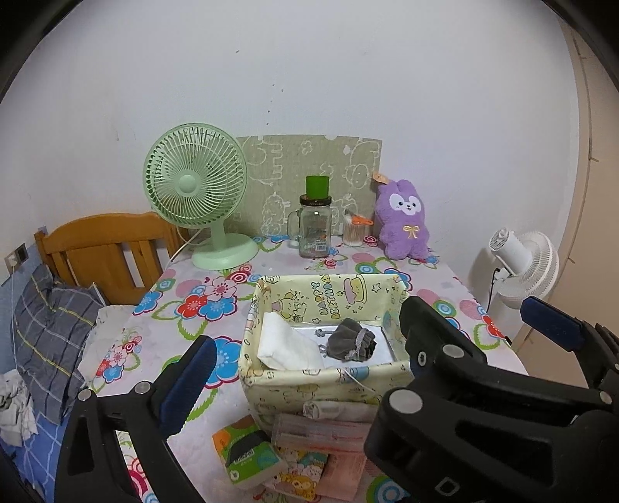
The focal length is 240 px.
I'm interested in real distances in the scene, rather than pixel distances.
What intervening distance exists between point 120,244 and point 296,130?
70.0cm

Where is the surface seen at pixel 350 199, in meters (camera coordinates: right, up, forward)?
(0.107, 0.200, 0.639)

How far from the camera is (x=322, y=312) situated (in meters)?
0.338

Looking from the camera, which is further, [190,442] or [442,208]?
[442,208]

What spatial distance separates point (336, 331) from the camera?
0.311m

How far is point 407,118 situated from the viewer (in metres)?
0.517

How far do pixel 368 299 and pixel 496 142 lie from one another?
743 mm

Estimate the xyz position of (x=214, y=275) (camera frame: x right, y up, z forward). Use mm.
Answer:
(-216, -10, 496)

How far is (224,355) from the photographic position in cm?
31.5

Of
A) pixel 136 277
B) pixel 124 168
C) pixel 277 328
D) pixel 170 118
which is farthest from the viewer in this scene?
pixel 136 277

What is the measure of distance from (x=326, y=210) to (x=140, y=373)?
18.87 inches

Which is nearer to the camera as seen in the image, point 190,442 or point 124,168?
point 190,442

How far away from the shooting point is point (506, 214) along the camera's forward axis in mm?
667

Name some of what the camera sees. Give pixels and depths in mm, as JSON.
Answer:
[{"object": "floral-clothed bench", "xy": [445, 279], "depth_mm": 493}]

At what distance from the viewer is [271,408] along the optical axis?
21.3 cm

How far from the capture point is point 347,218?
0.600 metres

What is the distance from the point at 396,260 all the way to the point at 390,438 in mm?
559

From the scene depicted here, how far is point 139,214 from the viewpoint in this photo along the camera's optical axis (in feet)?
1.898
